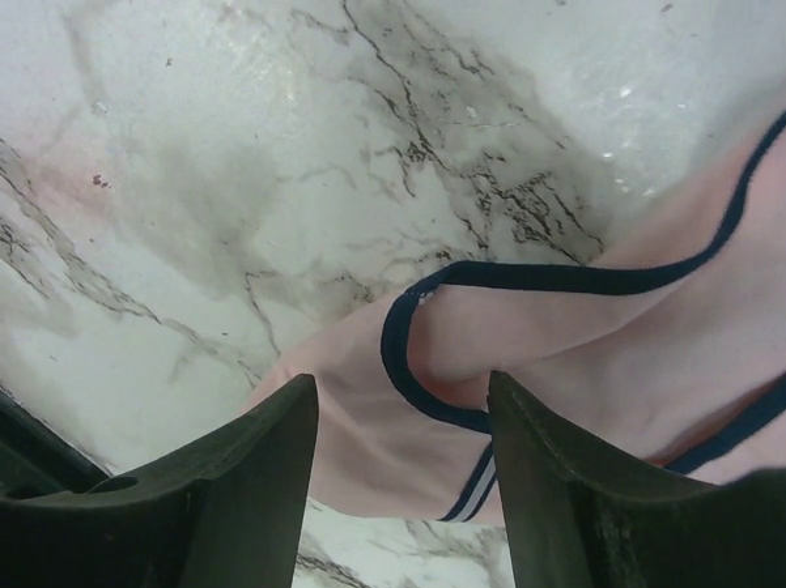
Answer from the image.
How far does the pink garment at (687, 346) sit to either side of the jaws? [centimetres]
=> right: 8 centimetres
